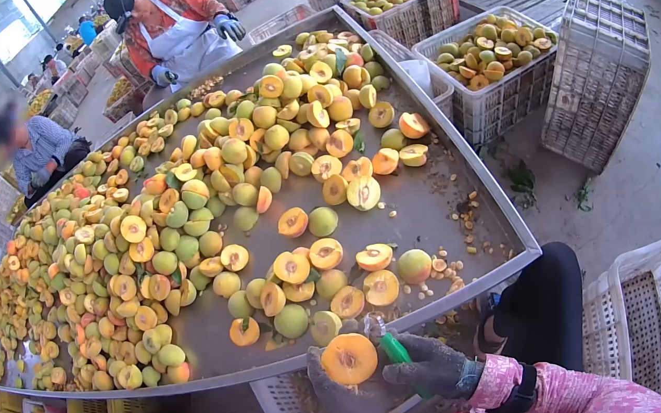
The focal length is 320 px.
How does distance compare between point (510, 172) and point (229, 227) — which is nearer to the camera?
point (229, 227)

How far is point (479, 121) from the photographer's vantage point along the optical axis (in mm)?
957

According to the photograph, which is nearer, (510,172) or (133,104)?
(510,172)

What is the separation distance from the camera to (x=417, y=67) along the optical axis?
36.71 inches

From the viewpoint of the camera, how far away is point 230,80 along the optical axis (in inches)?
44.19

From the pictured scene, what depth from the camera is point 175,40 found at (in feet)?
3.986

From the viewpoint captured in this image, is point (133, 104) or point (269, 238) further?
point (133, 104)

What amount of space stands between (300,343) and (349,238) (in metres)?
0.224

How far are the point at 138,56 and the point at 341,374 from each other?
1.560 metres

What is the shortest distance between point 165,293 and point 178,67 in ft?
4.035

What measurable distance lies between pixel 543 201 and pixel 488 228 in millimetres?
547

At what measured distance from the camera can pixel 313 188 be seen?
76.9 cm

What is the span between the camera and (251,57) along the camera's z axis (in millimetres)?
1128

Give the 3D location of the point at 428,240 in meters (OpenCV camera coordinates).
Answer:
(0.180, 0.064, 0.571)

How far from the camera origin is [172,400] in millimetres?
895

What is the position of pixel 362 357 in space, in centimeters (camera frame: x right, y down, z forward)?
(3.9, 18.6, 36.0)

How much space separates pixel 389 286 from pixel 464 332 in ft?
1.445

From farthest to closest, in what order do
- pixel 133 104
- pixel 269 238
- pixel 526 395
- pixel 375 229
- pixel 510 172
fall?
pixel 133 104
pixel 510 172
pixel 269 238
pixel 375 229
pixel 526 395

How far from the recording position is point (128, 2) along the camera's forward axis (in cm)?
88.9

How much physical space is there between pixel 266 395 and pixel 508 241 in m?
0.593

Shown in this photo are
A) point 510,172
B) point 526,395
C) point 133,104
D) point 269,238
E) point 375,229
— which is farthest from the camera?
point 133,104

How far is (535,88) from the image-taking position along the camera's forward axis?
3.149ft

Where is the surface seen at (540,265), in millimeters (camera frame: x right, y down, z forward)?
(354, 108, 452)
